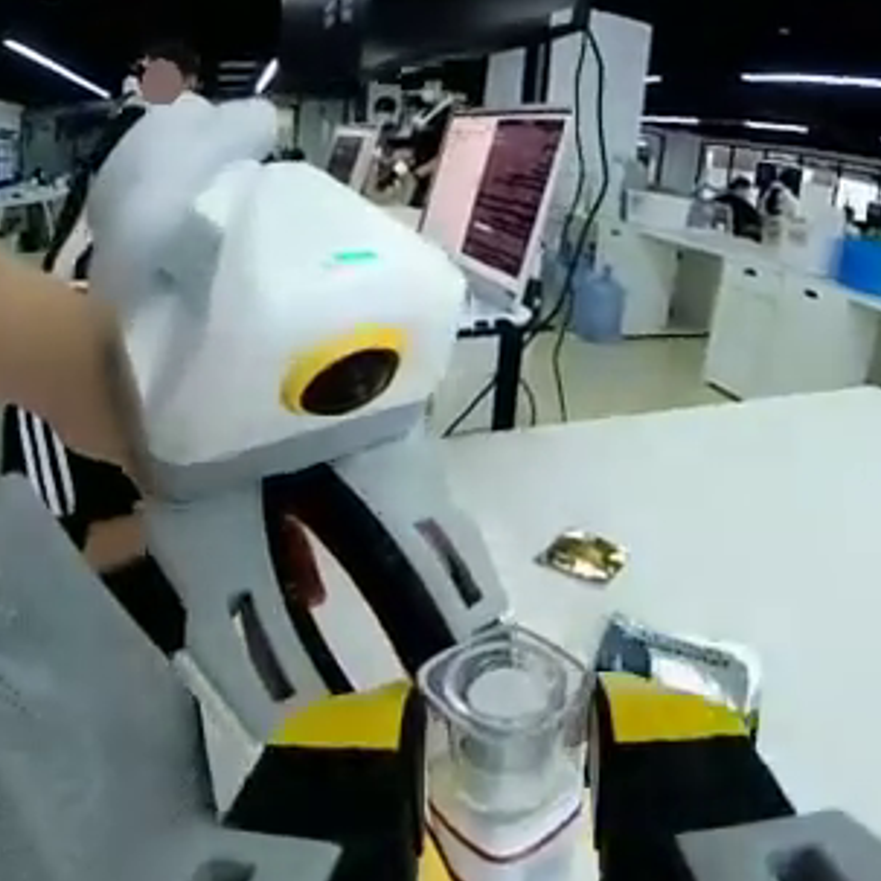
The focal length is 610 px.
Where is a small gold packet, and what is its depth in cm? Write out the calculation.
Position in the image: (580, 553)
Opposite edges: (552, 545), (624, 569)
Size in pixels = √((624 − 552)² + (569 − 545)²) = 76 px
Actual size ≈ 6.2 cm
Depth = focal length × actual size ÷ size in pixels = 610 × 6.2 ÷ 76 = 49.8 cm
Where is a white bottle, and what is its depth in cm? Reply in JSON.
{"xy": [507, 699], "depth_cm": 10.8}
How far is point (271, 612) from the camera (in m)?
0.130
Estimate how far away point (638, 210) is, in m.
3.701
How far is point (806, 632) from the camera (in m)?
0.409
